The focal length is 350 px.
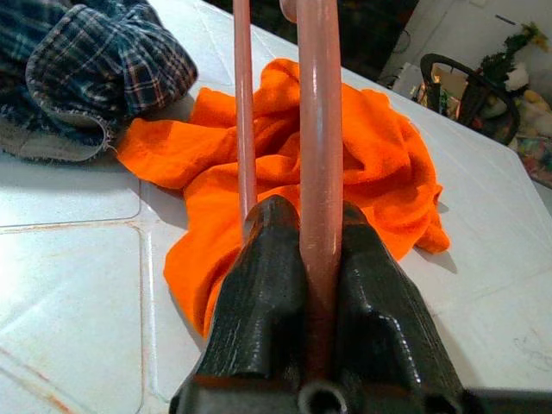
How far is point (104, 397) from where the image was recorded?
5.30 inches

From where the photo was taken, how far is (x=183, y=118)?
0.313 m

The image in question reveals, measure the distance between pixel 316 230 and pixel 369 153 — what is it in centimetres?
12.3

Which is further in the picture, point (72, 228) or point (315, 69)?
point (72, 228)

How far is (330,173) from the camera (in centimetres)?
6.7

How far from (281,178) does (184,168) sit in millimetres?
63

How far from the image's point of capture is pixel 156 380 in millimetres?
145

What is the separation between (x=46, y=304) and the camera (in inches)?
5.99

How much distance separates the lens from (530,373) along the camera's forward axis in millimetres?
233

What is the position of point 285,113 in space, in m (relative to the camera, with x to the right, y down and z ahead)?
(0.005, -0.052, 0.201)

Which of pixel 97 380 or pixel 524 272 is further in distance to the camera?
pixel 524 272

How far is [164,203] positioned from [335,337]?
7.12 inches

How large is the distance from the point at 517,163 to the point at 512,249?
1.174ft

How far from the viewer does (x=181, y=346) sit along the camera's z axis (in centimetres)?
16.0

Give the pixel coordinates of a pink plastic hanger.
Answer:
[319,129]

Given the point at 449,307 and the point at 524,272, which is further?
the point at 524,272

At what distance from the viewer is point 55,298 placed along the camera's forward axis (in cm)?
15.6

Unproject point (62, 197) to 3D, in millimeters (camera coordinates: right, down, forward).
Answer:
(-123, -4, 201)
